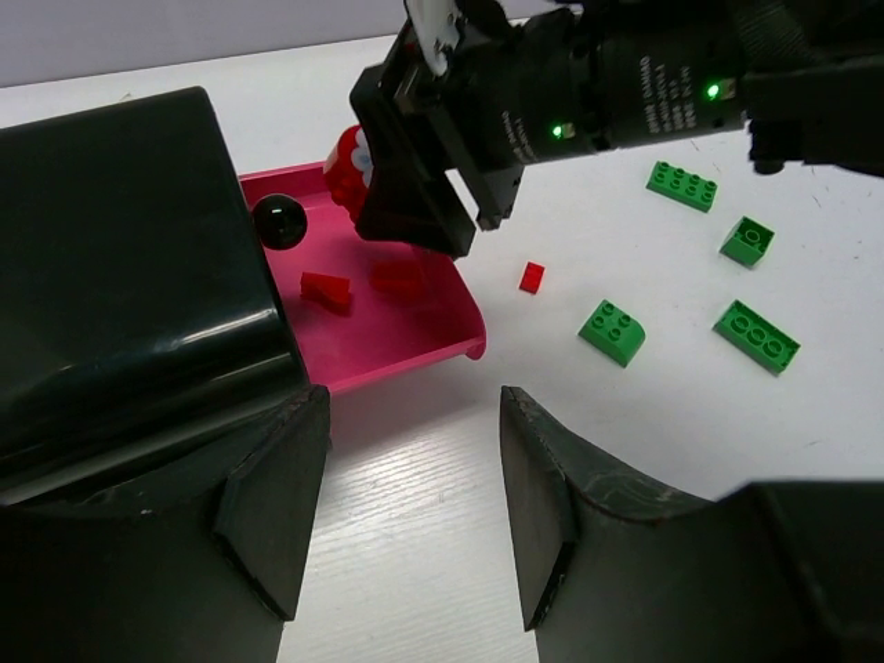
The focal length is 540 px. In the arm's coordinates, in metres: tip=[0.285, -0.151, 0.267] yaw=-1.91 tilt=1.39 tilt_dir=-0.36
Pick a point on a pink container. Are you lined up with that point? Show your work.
Pink container: at (401, 346)
Where the gripper would land if lowered straight down: (385, 539)
Gap right in the image: about 0.003 m
Gap up in the image: about 0.112 m
Image right, in the arm's axes = (cos(yaw), sin(yaw)) = (cos(-1.91), sin(-1.91)) = (-0.333, -0.943)
Image up, in the arm's axes = (-sin(yaw), cos(yaw)) = (0.943, -0.333)
Move = gap right * image right + gap up * image up = 0.003 * (-0.333, -0.943) + 0.112 * (0.943, -0.333) = (0.105, -0.040) m
Goal = tip + move = (0.285, -0.151) + (0.105, -0.040) = (0.390, -0.191) m
Length of the move = sqrt(0.105^2 + (-0.040)^2) = 0.112 m
Lined up (within 0.02 m)? 0.112 >= 0.02, so no
